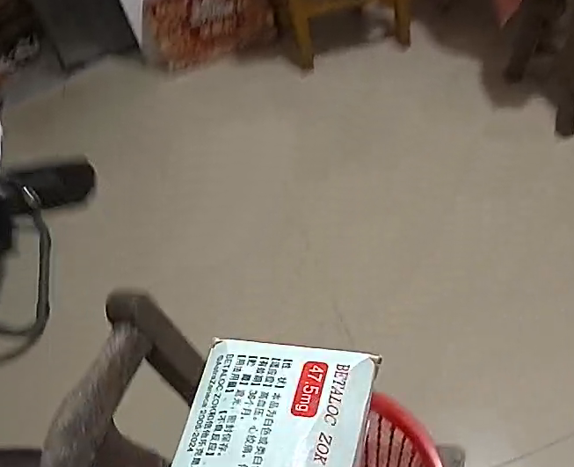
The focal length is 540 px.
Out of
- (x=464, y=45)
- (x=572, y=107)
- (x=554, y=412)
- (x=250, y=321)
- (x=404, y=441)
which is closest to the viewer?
(x=404, y=441)

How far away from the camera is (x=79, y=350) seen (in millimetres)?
1062

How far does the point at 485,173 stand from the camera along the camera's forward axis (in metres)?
1.22

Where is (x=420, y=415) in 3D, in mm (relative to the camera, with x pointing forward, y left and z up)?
(832, -223, -289)

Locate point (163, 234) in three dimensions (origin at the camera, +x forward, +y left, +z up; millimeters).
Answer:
(1263, 291, 3)

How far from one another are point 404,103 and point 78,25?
138.2 centimetres

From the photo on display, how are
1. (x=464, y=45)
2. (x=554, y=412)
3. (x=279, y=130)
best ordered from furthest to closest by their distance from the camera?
(x=464, y=45), (x=279, y=130), (x=554, y=412)

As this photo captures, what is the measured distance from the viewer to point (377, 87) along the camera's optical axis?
1546mm

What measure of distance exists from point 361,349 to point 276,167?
0.58 m

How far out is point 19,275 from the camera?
4.199 ft

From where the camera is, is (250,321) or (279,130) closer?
(250,321)

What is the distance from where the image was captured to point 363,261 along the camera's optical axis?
108.8 centimetres

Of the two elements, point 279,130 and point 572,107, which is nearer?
point 572,107

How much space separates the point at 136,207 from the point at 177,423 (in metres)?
0.64

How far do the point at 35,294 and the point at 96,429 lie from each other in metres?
0.96

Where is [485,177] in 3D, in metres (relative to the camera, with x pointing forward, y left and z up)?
(1.206, -0.459, 0.149)

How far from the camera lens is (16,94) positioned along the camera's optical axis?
86.61 inches

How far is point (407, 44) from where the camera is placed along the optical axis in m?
1.71

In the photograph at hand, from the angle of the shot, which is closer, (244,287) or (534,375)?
(534,375)

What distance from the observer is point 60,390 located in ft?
3.27

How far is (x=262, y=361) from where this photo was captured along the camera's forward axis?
0.14 meters

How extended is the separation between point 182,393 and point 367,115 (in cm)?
112.2

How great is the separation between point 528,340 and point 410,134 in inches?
25.47
